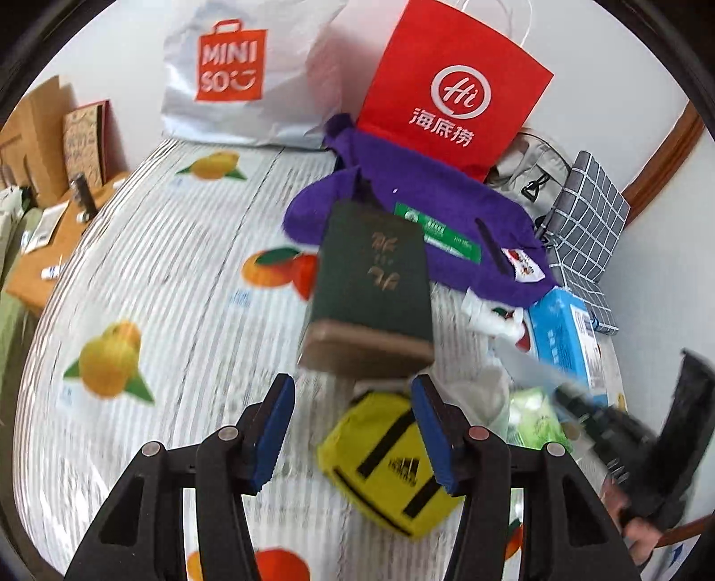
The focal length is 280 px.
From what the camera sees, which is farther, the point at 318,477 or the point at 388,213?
the point at 388,213

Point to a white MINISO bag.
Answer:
(241, 72)

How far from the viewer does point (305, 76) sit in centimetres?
20.7

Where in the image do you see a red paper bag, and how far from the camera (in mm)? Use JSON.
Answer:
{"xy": [452, 85], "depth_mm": 254}

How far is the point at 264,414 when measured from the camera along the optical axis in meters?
0.086

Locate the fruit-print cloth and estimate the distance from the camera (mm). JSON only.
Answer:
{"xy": [156, 267], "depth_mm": 190}

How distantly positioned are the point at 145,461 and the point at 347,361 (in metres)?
0.131

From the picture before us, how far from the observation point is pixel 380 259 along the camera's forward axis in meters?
0.181

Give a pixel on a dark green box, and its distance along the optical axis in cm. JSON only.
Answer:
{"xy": [370, 277], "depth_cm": 17.1}

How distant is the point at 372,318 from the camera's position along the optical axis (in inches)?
6.19

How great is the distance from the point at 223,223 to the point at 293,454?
8.21 inches

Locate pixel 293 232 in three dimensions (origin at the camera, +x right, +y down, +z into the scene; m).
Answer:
(-0.053, -0.069, 0.234)

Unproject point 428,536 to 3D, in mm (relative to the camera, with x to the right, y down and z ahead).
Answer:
(58, 175, 153)

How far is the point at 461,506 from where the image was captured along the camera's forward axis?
0.171 meters

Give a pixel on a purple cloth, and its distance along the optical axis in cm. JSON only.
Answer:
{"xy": [425, 209], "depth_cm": 33.5}

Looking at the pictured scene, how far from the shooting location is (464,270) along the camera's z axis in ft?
0.849

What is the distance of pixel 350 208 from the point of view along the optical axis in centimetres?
19.9

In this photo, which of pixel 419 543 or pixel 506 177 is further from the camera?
pixel 506 177

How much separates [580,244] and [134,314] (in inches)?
25.90

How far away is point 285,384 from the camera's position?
0.349 feet

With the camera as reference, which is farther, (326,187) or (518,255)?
(518,255)

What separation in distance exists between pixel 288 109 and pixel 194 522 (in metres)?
0.394
